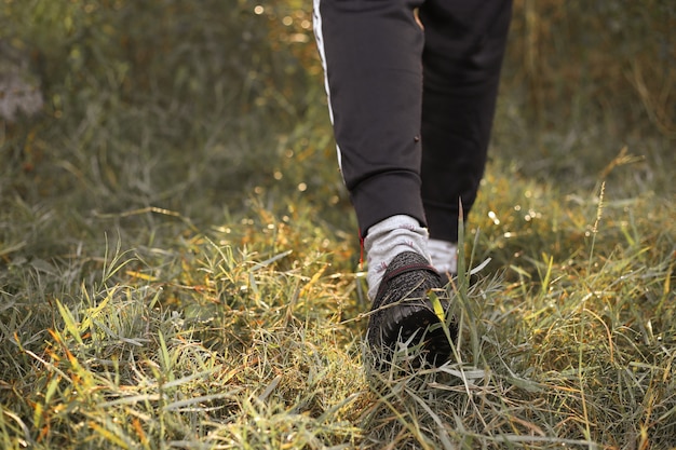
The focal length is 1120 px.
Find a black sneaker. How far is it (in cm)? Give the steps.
Pixel: (409, 310)
Edge pixels: (400, 254), (428, 360)
Size in the image = √((428 - 400)² + (360 - 254)²) = 110 px
Physical size ≈ 13.4 cm
Distance = focal length × physical size / size in the image = 1120 × 13.4 / 110 = 136.4 cm
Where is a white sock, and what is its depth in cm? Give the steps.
Pixel: (392, 245)
Edge pixels: (366, 280), (415, 219)
Size in the image = √((415 - 366)² + (280 - 219)²) = 78 px
Physical size ≈ 9.7 cm
Distance = focal length × physical size / size in the image = 1120 × 9.7 / 78 = 139.3 cm
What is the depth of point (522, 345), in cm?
142.0
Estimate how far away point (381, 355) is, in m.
1.368
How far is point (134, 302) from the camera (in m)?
1.415
